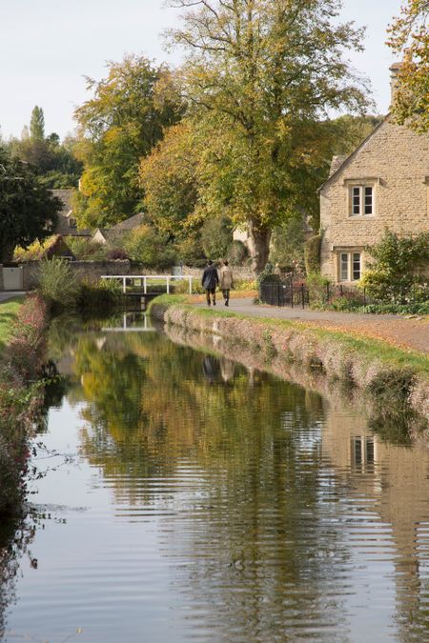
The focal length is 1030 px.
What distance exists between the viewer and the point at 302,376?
77.5ft

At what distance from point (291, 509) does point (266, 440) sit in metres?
4.45

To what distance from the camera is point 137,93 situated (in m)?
75.4

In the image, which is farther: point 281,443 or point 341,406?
point 341,406

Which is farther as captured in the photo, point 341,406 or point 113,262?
point 113,262

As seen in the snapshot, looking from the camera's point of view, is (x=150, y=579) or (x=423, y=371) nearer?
(x=150, y=579)

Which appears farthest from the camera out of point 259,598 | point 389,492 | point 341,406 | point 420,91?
point 420,91

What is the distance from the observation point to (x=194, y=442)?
52.3 feet

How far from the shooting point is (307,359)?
998 inches

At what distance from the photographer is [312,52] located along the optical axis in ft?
144

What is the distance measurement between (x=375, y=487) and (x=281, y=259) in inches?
1785

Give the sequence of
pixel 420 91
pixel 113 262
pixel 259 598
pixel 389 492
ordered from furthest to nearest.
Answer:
pixel 113 262 > pixel 420 91 > pixel 389 492 > pixel 259 598

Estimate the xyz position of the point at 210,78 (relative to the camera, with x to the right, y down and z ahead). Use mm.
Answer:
(-178, -10077, 42625)

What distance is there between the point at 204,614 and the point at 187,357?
67.6 ft

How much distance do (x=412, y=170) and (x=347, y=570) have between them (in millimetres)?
33437

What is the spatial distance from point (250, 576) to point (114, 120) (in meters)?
70.5

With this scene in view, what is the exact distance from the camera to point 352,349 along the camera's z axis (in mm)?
22125

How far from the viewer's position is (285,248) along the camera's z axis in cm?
5847

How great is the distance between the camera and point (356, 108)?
45.8 metres

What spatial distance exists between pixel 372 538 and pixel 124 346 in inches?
907

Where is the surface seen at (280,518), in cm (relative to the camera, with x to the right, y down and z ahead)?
(72, 214, 1114)

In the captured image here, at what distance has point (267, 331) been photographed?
29.1m

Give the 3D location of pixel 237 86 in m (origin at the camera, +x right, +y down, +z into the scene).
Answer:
(0.96, -9.72, 42.44)
